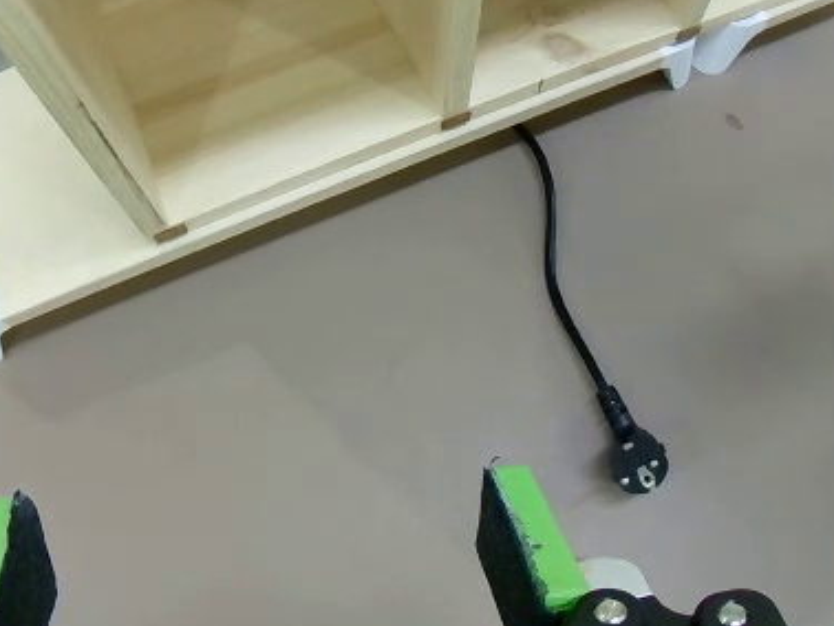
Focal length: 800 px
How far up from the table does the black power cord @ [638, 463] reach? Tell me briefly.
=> I'd say 0.036m.
